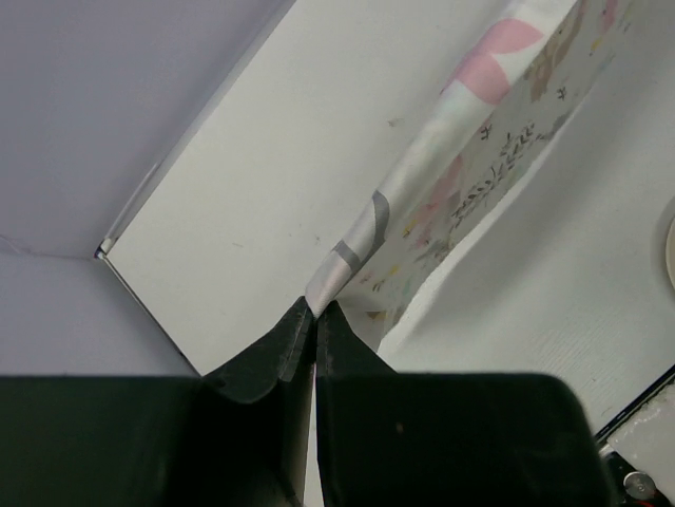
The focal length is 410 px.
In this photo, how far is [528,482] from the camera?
0.097 feet

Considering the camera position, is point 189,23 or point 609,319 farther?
point 189,23

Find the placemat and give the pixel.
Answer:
(465, 169)

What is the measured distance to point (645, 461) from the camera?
1.464 feet

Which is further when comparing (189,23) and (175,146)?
(175,146)

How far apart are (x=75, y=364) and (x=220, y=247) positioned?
25.9cm

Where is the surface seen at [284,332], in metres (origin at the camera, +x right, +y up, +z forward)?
(-0.013, -0.019, 0.108)

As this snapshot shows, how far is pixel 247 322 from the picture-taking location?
0.636 meters

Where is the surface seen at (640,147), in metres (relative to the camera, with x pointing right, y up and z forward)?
(0.359, 0.131, 0.475)

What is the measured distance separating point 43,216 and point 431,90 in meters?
0.606

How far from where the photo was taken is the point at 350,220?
23.30 inches

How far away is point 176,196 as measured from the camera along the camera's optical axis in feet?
2.318

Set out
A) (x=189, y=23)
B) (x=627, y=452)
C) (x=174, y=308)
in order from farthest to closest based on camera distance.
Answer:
(x=174, y=308), (x=189, y=23), (x=627, y=452)

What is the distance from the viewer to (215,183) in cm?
68.0

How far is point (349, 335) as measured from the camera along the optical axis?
10.6cm

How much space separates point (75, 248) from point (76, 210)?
8.2 cm

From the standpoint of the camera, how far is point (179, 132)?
0.702 m

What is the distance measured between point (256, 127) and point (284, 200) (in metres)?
0.134
